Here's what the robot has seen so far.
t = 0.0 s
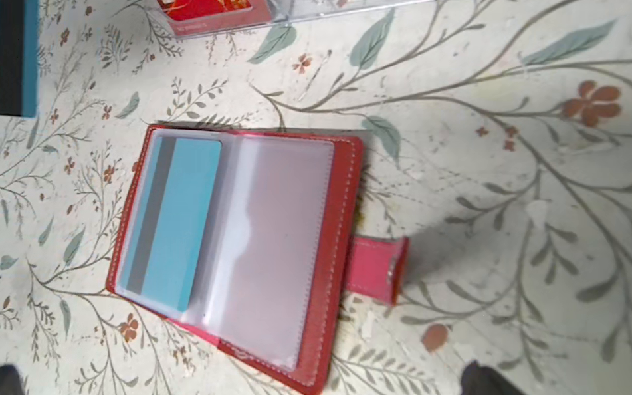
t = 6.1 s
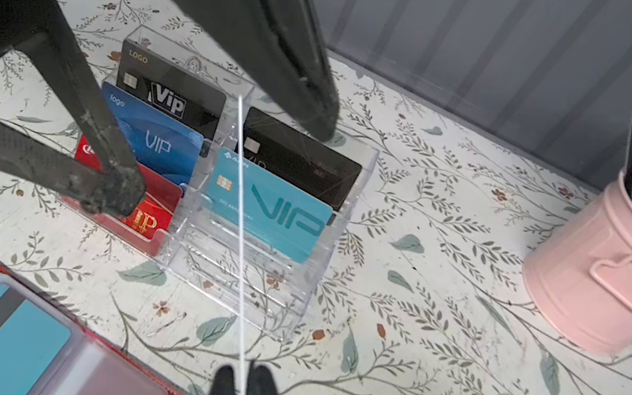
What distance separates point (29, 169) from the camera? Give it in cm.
Around 11.6cm.

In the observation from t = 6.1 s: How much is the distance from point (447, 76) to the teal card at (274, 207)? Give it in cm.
Around 35.8cm, point to point.

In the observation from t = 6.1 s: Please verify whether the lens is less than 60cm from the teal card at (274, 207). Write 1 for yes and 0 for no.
1

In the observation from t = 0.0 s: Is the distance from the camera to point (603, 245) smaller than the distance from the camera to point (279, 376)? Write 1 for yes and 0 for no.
1

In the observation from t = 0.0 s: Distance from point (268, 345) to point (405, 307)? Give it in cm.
approx 6.3cm

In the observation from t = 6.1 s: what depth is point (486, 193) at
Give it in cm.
49.9cm from the camera.

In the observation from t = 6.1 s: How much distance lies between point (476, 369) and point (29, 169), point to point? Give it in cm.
34.2cm or so.

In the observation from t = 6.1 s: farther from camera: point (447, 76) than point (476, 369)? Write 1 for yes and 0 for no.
1

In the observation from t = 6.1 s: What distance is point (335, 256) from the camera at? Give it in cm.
Somewhere near 38.2cm.

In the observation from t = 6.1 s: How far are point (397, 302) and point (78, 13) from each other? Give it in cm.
Roughly 42.2cm.

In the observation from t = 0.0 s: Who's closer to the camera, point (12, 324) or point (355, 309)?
Looks like point (355, 309).

